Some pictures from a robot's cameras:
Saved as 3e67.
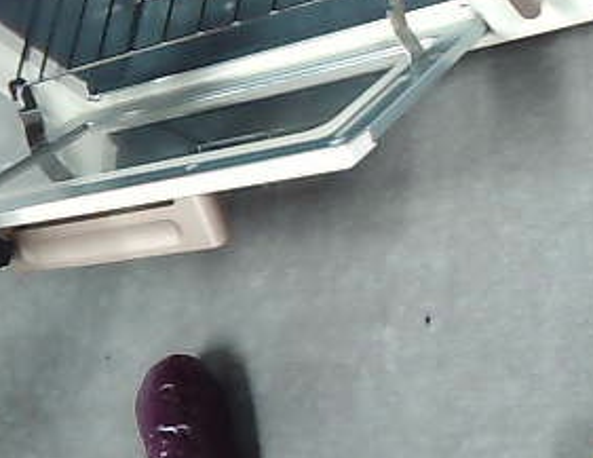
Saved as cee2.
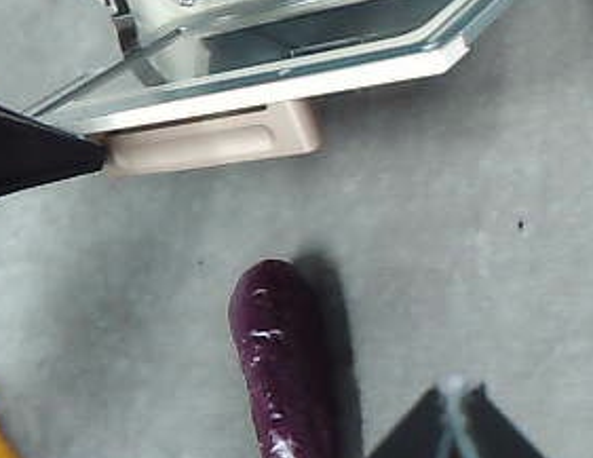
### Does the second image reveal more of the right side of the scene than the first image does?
no

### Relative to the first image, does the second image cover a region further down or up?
down

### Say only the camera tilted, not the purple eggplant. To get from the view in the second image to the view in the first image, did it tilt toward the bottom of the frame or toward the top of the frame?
toward the top of the frame

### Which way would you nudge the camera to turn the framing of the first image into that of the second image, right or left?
left

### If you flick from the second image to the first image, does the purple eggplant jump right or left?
left

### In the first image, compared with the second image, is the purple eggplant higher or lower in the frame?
lower

